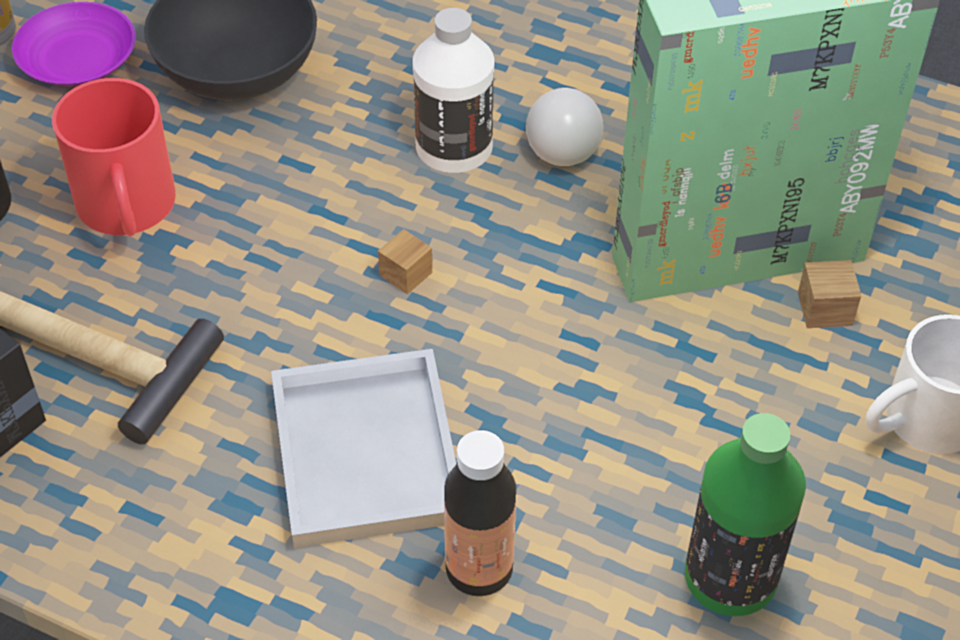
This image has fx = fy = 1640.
What's the z-distance of the bottle near <479, 517> from the camera?
approx. 1.09 m

Along the viewing direction, how far away is pixel <717, 543>?
approx. 1.10 m

What's the camera depth reading for the mug near <121, 174>?
approx. 1.31 m

How distant is the mug near <121, 174> from the bottle near <479, 517>?
approx. 0.44 m

What's the depth to pixel <87, 47>?
approx. 1.52 m

Estimate the distance between the camera and pixel <749, 180>.
approx. 1.25 m

